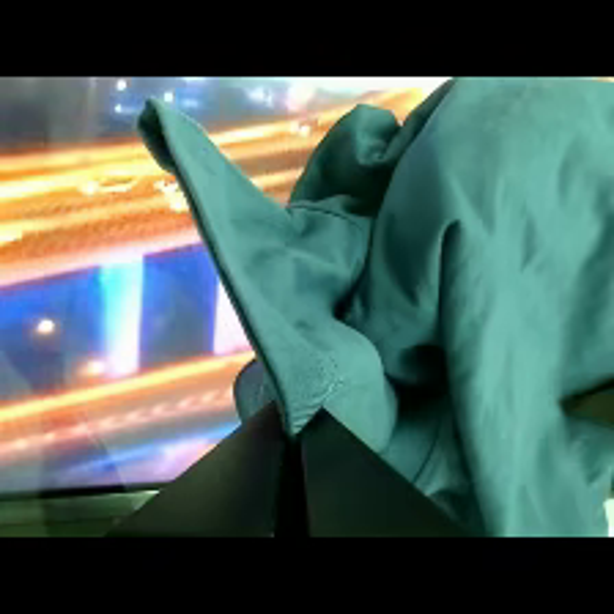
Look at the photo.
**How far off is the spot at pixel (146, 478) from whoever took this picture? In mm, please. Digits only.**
336

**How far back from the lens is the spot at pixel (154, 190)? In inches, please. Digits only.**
11.8

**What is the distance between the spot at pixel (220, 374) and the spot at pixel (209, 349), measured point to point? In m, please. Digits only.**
0.015

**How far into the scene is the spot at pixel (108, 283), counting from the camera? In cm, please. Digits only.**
30.3

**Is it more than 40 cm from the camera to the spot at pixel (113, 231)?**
no

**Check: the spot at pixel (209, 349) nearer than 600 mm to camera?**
yes

